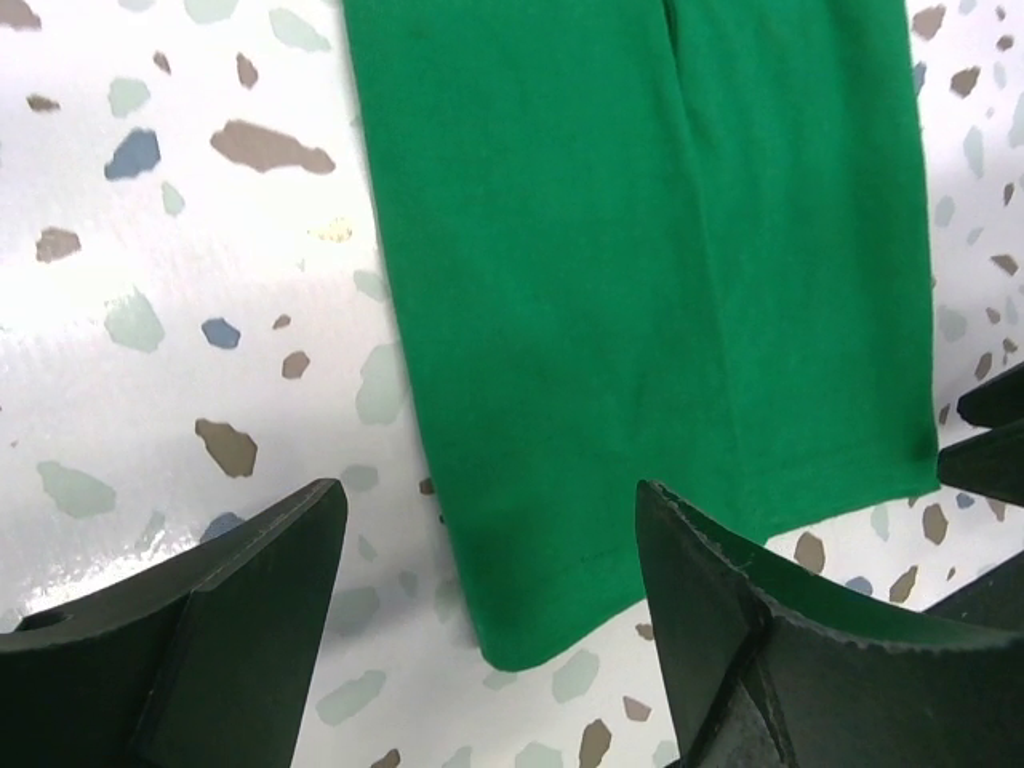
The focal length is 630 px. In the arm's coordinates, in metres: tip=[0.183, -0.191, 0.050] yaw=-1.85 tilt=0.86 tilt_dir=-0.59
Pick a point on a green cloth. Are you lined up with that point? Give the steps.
Green cloth: at (652, 215)
Going straight down, the gripper lands at: (446, 465)
Offset right in the picture ~ 0.069 m
Offset up in the picture ~ 0.080 m
Picture right, in the arm's axes = (cos(yaw), sin(yaw)) = (cos(-1.85), sin(-1.85)) = (-0.276, -0.961)
Picture up, in the arm's axes = (-sin(yaw), cos(yaw)) = (0.961, -0.276)
Move = offset right * picture right + offset up * picture up = 0.069 * (-0.276, -0.961) + 0.080 * (0.961, -0.276) = (0.058, -0.088) m
New position = tip + move = (0.183, -0.191) + (0.058, -0.088) = (0.241, -0.279) m
Length of the move = sqrt(0.058**2 + (-0.088)**2) = 0.105 m
Lined up (within 0.02 m)? 0.105 >= 0.02, so no
